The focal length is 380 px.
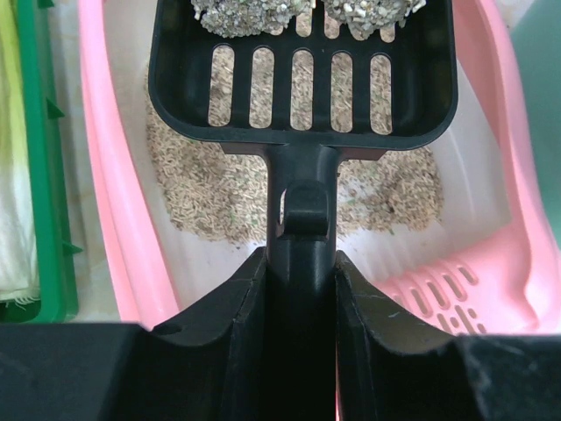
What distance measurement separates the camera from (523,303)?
0.699 ft

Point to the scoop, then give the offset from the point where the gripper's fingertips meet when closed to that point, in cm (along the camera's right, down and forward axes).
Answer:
(304, 70), offset (0.1, -6.9, -1.5)

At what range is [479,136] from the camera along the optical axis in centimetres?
27.0

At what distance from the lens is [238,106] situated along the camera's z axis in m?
0.131

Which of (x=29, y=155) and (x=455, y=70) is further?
(x=29, y=155)

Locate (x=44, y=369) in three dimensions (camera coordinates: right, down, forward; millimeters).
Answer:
(-20, 13, 33)

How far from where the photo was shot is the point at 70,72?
357 millimetres

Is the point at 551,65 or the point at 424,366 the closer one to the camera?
the point at 424,366

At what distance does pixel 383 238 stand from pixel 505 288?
0.377ft

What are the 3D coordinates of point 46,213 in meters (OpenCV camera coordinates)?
(-0.155, 0.002, 0.258)

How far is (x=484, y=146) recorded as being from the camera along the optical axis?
270 millimetres

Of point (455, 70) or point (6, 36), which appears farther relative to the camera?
point (6, 36)

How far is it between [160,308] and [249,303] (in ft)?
0.391

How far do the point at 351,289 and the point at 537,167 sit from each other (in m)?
0.218

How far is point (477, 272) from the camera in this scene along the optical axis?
230mm

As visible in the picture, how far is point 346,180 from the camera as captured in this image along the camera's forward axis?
0.324 meters

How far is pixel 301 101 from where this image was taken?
0.429ft

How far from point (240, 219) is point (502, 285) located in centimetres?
19.7
